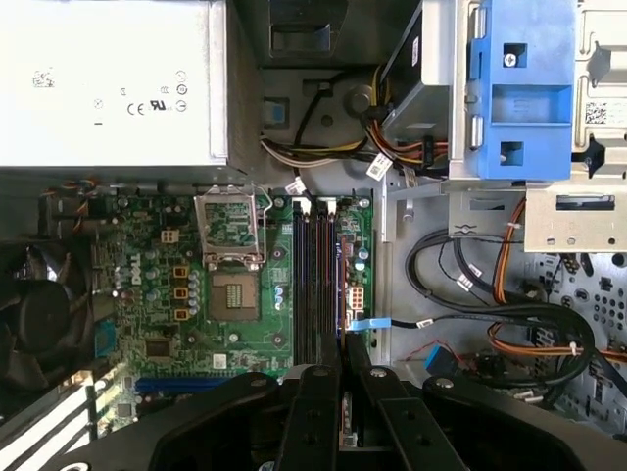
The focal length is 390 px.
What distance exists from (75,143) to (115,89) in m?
0.032

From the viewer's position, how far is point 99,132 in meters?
0.182

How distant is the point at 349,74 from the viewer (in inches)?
12.84

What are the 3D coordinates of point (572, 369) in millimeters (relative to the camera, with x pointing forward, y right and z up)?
(259, 174, -87)

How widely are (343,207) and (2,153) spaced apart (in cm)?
22.6

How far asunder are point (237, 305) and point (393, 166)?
176 millimetres

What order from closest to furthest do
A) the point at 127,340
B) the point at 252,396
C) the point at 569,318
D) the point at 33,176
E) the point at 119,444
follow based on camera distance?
1. the point at 119,444
2. the point at 252,396
3. the point at 33,176
4. the point at 569,318
5. the point at 127,340

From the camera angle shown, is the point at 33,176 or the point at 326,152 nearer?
the point at 33,176

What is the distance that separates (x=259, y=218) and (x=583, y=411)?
291 mm

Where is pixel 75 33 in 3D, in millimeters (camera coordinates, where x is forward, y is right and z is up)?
(179, -111, 96)

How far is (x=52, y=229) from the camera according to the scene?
263 mm

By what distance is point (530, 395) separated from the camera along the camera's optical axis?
265 mm

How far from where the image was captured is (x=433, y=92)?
0.630ft

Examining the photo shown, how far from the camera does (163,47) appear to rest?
0.589 ft

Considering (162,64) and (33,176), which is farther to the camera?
(33,176)

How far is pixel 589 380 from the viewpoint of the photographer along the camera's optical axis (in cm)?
28.1

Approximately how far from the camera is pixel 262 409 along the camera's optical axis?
0.337 ft

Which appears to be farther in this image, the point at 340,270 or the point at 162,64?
the point at 340,270

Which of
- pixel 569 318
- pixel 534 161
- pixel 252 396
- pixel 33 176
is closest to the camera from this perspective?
pixel 252 396

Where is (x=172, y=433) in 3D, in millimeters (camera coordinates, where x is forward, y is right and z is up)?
(85, -31, -43)

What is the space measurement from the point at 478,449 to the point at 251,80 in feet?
0.801

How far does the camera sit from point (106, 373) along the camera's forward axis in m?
0.333

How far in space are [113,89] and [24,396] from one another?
17.6 cm
